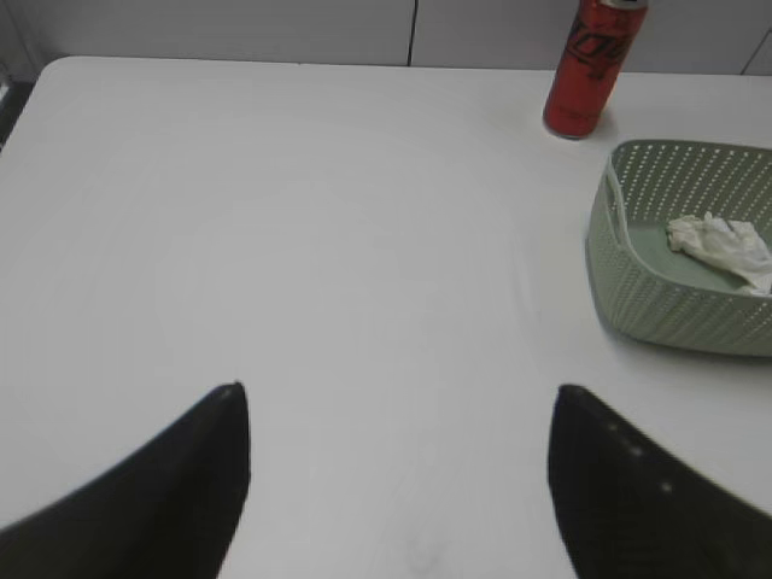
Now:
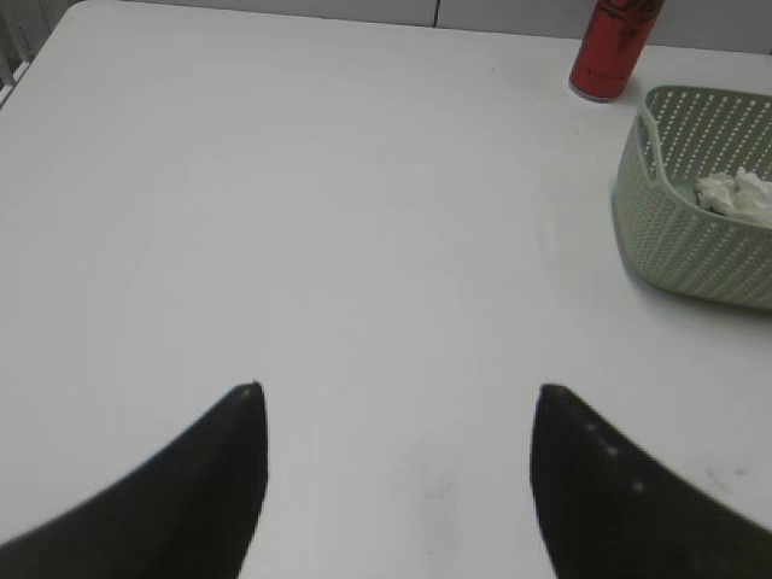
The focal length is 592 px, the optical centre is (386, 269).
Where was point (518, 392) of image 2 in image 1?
[500, 454]
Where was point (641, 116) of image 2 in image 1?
[607, 175]
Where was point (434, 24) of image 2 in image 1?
[409, 63]
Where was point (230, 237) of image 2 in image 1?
[219, 305]
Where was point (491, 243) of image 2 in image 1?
[471, 298]
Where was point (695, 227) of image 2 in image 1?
[660, 292]
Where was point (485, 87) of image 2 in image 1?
[461, 130]
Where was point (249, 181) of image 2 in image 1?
[234, 244]
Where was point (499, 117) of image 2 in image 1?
[476, 162]
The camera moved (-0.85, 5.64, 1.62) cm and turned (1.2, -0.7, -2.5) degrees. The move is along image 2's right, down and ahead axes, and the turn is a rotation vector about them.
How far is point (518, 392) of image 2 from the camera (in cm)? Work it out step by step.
Match in image 1: (500, 454)
Lens distortion: small
With the camera's turn undone = (500, 454) rotated by (-1.2, 0.7, 2.5) degrees = (500, 473)
Shift in y = 473 - 392 = 81 px
Pixels from centre = 473 - 269 = 204 px
Depth = (focal length * move down - pixels from centre * move ahead) / shift = (592 * 5.64 - 204 * 1.62) / 81 = (3338.88 - 330.48) / 81 = 3008.4 / 81 = 37.1 cm
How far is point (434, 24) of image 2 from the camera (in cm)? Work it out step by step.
Match in image 1: (409, 63)
Lens distortion: small
With the camera's turn undone = (409, 63) rotated by (-1.2, 0.7, 2.5) degrees = (425, 78)
Shift in y = 78 - 24 = 54 px
Pixels from centre = 78 - 269 = -191 px
Depth = (focal length * move down - pixels from centre * move ahead) / shift = (592 * 5.64 - (-191) * 1.62) / 54 = (3338.88 - (-309.42)) / 54 = 3648.3 / 54 = 67.6 cm
